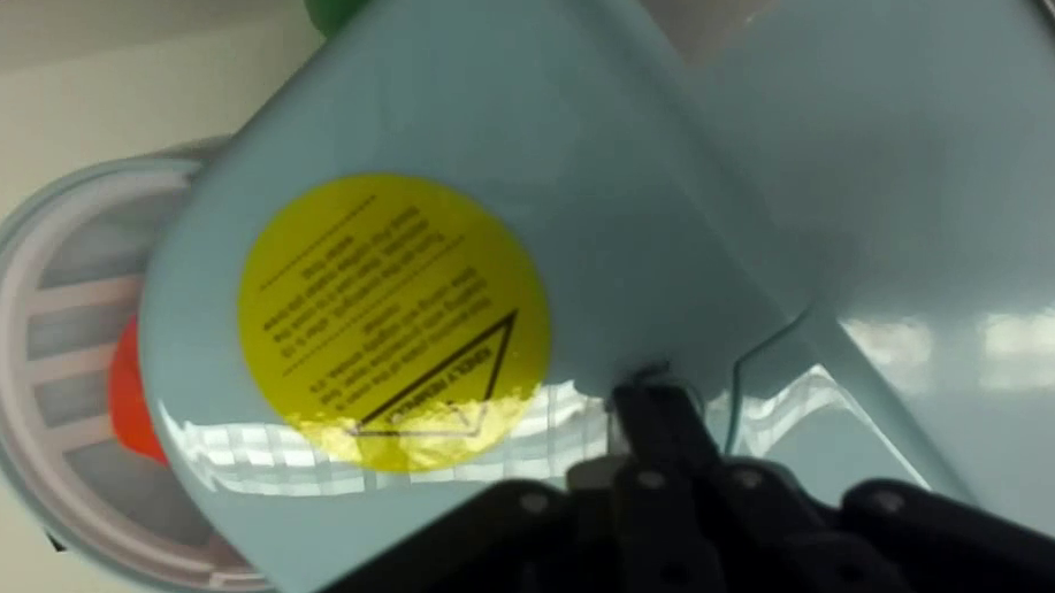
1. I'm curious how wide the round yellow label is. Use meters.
~0.064m
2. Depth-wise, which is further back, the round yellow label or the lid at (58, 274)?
the lid
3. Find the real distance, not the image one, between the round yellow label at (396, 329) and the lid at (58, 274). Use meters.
~0.092m
